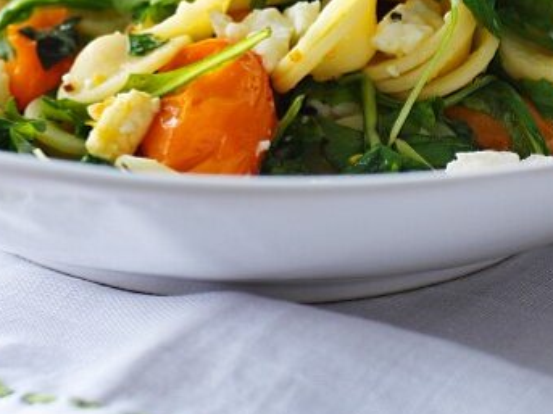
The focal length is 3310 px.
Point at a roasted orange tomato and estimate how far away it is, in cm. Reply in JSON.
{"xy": [215, 115], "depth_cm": 66.5}
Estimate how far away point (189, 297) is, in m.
0.670
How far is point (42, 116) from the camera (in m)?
0.695
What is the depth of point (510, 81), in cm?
70.1
